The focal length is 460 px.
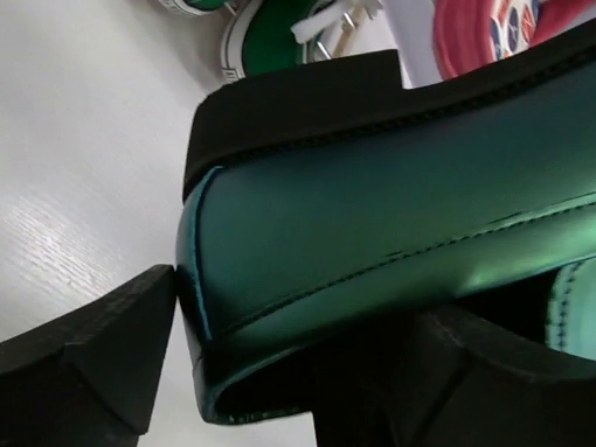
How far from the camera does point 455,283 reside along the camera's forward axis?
0.10 meters

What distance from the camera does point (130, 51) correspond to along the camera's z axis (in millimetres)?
333

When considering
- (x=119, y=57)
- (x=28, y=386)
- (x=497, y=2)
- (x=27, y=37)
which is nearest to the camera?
(x=28, y=386)

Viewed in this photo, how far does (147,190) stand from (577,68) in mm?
308

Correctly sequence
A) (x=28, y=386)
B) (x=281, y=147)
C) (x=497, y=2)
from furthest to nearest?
(x=497, y=2), (x=281, y=147), (x=28, y=386)

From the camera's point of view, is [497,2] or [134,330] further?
[497,2]

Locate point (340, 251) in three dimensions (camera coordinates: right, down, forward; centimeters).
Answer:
(1.0, 0.7, 10.8)

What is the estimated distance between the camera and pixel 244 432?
1.549 ft

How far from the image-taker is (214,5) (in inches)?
12.04

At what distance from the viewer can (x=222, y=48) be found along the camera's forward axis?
354 millimetres

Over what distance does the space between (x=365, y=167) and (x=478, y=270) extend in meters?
0.04

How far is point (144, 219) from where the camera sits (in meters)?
0.36

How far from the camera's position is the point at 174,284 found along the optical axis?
0.14 metres

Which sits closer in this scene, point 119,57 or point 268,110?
point 268,110

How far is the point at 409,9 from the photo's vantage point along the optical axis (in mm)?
586

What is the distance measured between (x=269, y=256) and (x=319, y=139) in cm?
3.5

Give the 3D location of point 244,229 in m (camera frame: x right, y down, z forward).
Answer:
(-0.014, 0.002, 0.118)

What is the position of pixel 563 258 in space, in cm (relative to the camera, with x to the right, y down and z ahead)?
(5.8, 0.8, 9.9)

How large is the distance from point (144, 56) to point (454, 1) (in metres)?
0.22

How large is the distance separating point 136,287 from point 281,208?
0.04 m

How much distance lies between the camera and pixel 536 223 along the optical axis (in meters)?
0.10

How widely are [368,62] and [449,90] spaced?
0.095 feet

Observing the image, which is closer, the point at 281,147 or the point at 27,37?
the point at 281,147
